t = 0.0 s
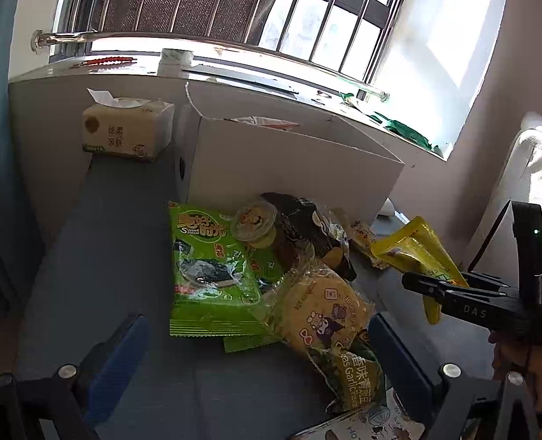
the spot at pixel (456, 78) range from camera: 626 mm.
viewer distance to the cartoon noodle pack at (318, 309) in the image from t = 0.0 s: 200 mm.
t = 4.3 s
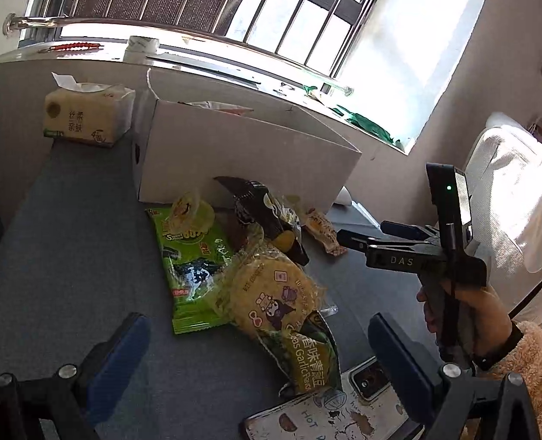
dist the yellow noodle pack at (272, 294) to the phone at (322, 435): 119 mm.
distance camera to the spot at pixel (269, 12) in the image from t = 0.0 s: 726 mm.
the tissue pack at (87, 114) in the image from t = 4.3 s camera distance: 295 mm.
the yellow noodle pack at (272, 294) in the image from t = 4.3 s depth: 206 mm.
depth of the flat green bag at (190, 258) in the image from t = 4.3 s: 225 mm.
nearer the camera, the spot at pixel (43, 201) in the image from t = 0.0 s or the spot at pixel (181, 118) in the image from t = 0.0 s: The spot at pixel (181, 118) in the image from t = 0.0 s.
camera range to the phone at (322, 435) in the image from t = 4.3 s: 139 mm.
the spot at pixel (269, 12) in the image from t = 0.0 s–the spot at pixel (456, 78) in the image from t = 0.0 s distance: 671 mm.
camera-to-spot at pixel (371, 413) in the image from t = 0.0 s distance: 154 mm.
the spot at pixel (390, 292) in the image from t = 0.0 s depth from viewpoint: 295 mm.
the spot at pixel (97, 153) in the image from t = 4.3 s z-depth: 320 mm.
